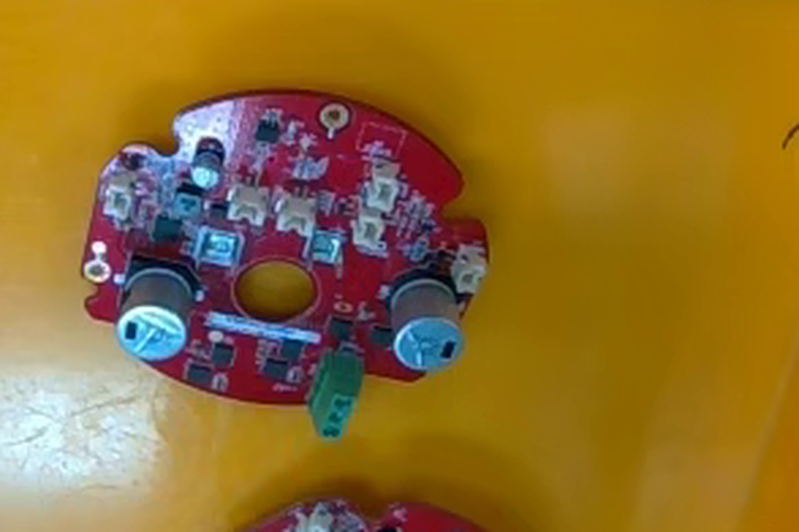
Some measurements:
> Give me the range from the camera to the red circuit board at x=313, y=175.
The depth of the red circuit board at x=313, y=175 is 24 cm.
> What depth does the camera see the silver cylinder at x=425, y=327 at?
The distance between the lens and the silver cylinder at x=425, y=327 is 24 cm.
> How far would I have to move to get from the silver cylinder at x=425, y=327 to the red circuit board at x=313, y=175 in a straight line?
The vector from the silver cylinder at x=425, y=327 to the red circuit board at x=313, y=175 has a length of 4 cm.
